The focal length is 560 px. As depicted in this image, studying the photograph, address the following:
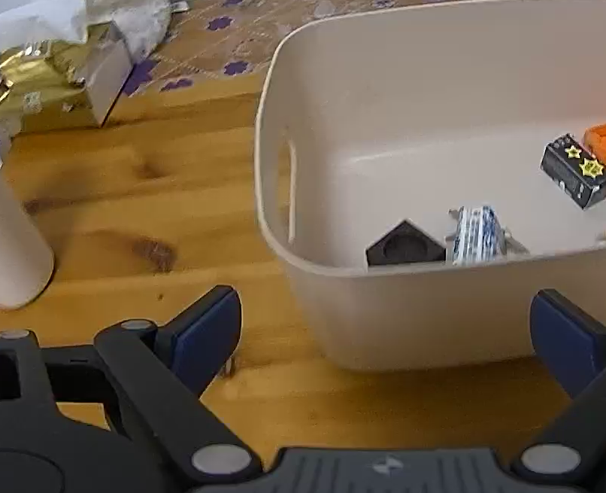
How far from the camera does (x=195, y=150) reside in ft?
1.501

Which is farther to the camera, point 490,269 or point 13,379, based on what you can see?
point 490,269

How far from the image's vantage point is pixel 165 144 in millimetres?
470

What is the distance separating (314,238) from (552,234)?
0.157 m

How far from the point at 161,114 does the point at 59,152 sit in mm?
107

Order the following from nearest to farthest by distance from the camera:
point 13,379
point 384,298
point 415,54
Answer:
point 13,379 → point 384,298 → point 415,54

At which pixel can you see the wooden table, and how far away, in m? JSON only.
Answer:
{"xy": [124, 213], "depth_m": 0.425}

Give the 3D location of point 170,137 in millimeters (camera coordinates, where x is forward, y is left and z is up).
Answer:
(475, 117, 92)

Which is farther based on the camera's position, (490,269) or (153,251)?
(153,251)

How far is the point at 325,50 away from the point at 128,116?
246 mm

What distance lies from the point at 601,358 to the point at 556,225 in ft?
0.901

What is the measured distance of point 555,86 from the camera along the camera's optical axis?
1.200 ft

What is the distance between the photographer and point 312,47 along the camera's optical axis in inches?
13.29

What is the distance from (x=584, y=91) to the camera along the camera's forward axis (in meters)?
0.367

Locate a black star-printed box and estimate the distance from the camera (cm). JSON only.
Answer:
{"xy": [577, 171], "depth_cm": 34.4}

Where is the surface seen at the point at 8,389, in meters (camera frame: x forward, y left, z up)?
(0.093, 0.056, -0.028)

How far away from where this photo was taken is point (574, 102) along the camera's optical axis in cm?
37.5

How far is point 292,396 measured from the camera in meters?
0.312

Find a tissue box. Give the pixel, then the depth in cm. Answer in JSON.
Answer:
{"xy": [49, 85], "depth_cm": 48.1}

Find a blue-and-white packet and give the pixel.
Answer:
(475, 235)

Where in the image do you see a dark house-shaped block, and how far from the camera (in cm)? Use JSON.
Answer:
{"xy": [404, 247], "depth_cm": 30.6}

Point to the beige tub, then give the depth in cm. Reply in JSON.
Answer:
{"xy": [449, 317], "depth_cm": 24.0}

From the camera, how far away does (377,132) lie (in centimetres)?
39.1
